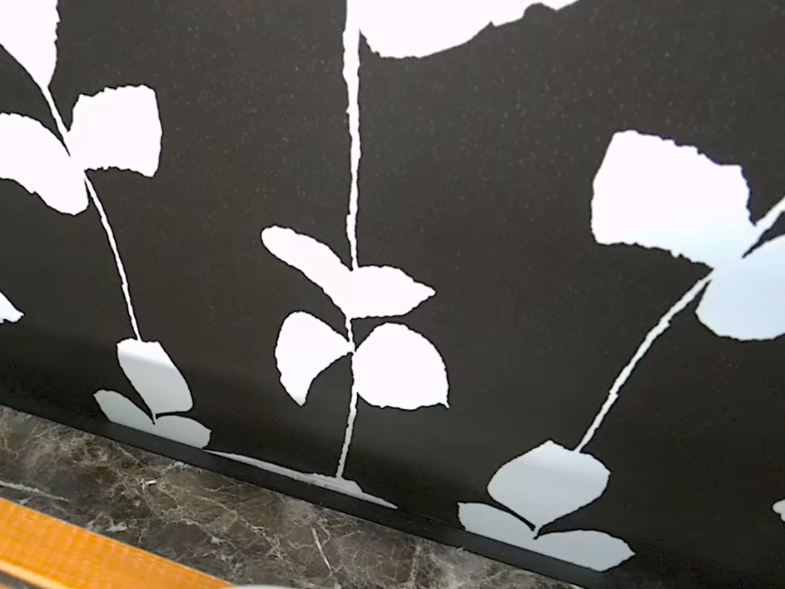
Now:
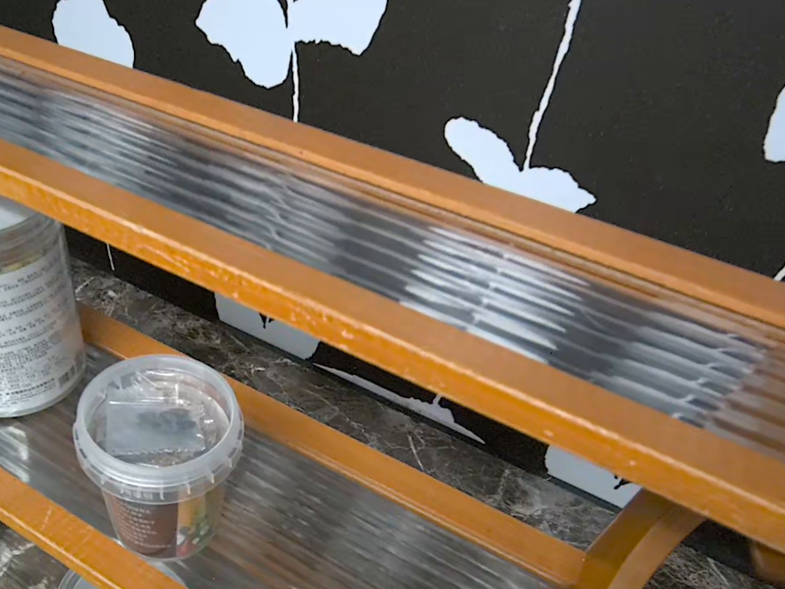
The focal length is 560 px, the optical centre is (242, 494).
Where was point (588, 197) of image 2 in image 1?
[427, 290]
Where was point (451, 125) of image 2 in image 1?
[267, 233]
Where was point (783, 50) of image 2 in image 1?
[585, 138]
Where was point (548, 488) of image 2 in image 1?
[463, 559]
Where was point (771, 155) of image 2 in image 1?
[602, 238]
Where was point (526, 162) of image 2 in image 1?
[354, 262]
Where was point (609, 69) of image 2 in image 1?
[409, 170]
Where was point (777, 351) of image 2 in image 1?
out of view
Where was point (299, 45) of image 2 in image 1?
[89, 172]
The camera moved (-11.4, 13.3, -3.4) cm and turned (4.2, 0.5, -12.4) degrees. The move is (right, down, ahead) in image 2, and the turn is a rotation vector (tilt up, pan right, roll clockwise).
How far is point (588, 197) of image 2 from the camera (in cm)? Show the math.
In image 1: (427, 290)
Lens distortion: small, but non-square pixels can throw off triangulation
Depth by eye ≈ 40.7 cm
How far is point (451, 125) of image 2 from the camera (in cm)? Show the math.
In image 1: (267, 233)
Lens distortion: small, but non-square pixels can throw off triangulation
Depth by eye ≈ 42.8 cm
